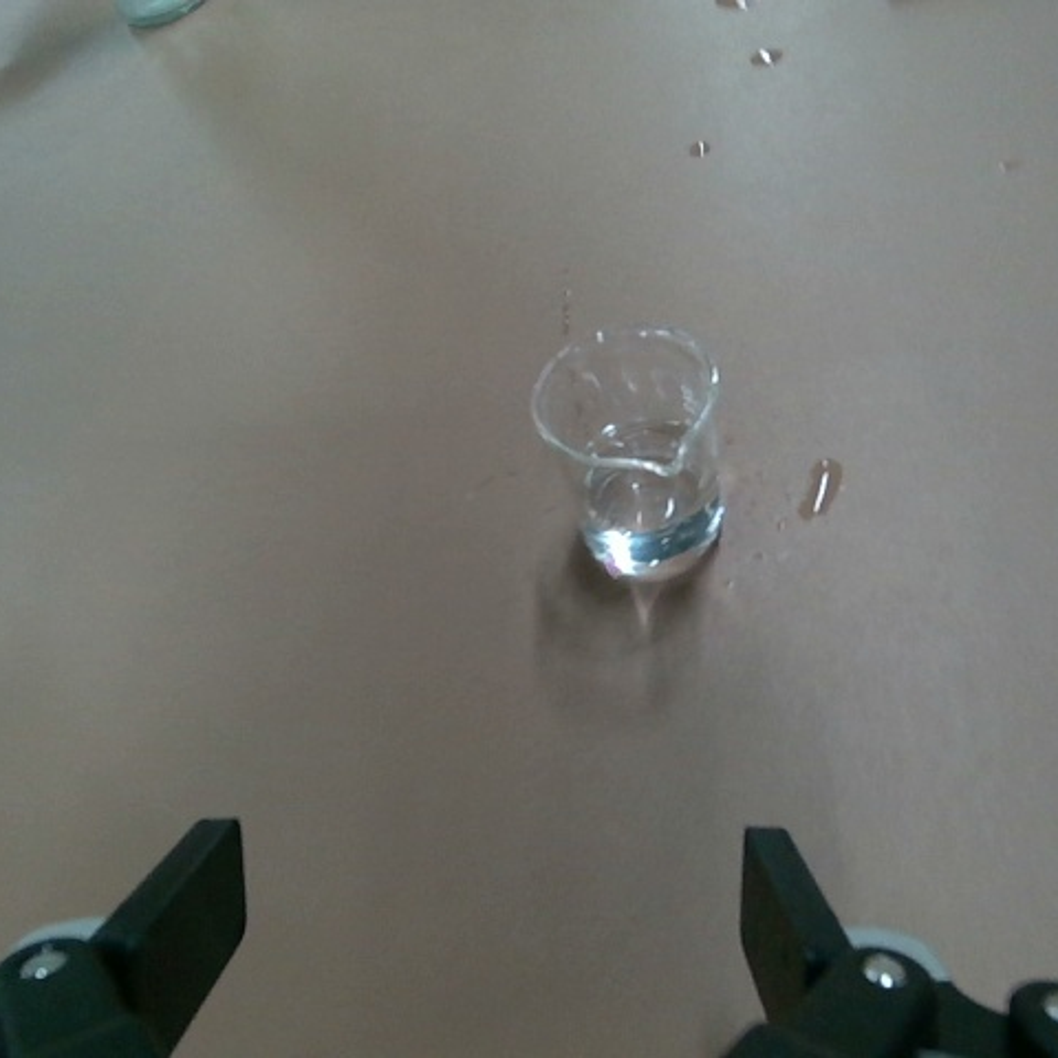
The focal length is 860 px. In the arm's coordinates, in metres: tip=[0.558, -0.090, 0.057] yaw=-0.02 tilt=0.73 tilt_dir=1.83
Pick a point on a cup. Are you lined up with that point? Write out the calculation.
Cup: pixel (591, 391)
Spot straight below the gripper: (568, 895)
Offset right in the image ~ 0.012 m
Offset up in the image ~ 0.166 m
Image right, in the arm's axes = (cos(yaw), sin(yaw)) = (cos(-0.02), sin(-0.02)) = (1.000, -0.020)
Image up, in the arm's axes = (-sin(yaw), cos(yaw)) = (0.020, 1.000)
Move = offset right * image right + offset up * image up = 0.012 * (1.000, -0.020) + 0.166 * (0.020, 1.000) = (0.015, 0.166) m
Target = tip + move = (0.558, -0.090) + (0.015, 0.166) = (0.573, 0.076) m
Length of the move = sqrt(0.015**2 + 0.166**2) = 0.167 m
Lined up (within 0.02 m)? 0.167 >= 0.02, so no
